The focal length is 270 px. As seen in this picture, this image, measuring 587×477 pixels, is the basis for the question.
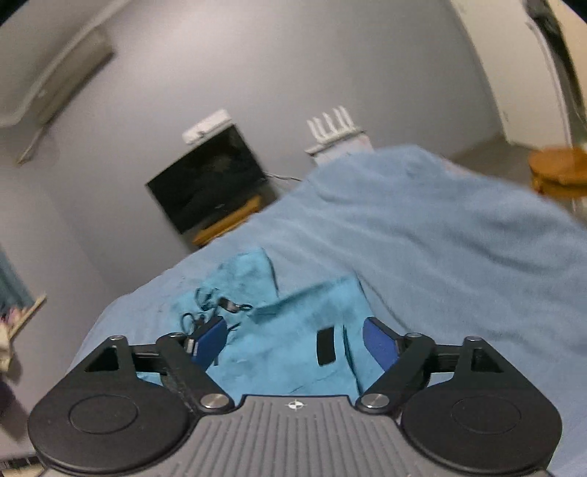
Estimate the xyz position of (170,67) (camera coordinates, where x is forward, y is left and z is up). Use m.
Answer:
(1.512, 0.928, 1.393)

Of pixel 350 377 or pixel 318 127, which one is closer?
pixel 350 377

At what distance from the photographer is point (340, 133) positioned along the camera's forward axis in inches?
65.05

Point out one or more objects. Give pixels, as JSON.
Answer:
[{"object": "wooden stool", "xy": [558, 173]}]

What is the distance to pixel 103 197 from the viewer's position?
187.0 centimetres

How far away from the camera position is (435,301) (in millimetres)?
310

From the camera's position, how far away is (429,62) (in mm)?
1513

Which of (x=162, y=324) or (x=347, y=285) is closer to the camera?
(x=347, y=285)

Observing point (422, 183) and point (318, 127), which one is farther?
point (318, 127)

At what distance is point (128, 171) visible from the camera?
1.810 metres

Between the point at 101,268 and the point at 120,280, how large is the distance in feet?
0.772

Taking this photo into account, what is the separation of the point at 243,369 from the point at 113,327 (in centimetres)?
89.4

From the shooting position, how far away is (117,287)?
7.207 ft

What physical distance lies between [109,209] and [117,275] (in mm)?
631

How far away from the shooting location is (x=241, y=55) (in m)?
1.513

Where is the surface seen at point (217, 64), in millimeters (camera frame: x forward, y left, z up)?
(1534, 554, 1357)

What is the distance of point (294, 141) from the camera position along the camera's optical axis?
177.7 centimetres

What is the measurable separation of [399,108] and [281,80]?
2.852ft
